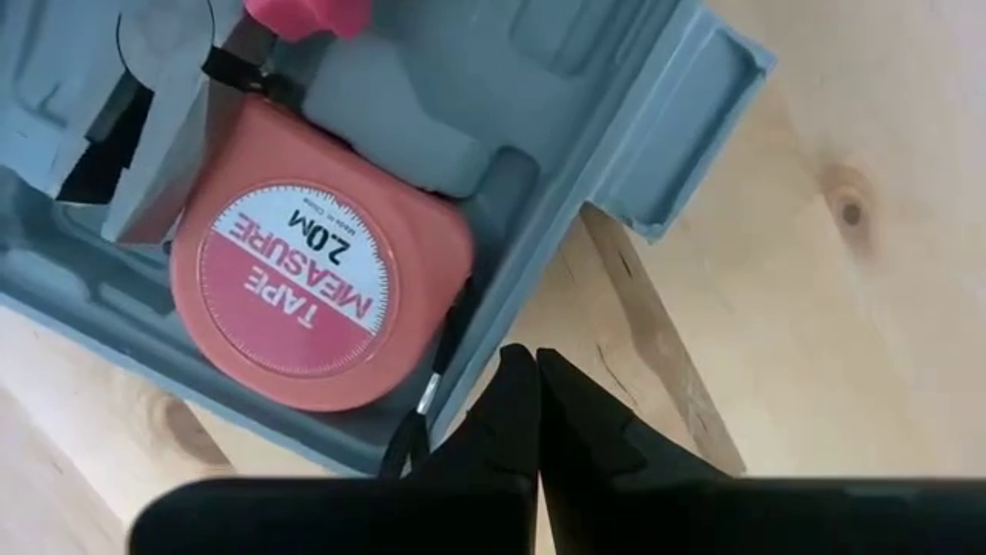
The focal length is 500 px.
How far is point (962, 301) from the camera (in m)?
0.127
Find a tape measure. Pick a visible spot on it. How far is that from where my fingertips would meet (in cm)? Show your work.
Where the fingertips would meet: pixel (543, 369), depth ≈ 11.0 cm
Tape measure: pixel (324, 253), depth ≈ 11.0 cm
Ahead = object depth − fingertip depth = 11.0 − 11.0 = 0.0 cm
Right of the fingertips ≈ -4.8 cm
Down from the fingertips ≈ -2.5 cm
Total distance = √(ahead² + right² + down²) = √(0.0² + (-4.8)² + (-2.5)²) = 5.4 cm
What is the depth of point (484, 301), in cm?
11.5
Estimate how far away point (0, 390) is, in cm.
14.7
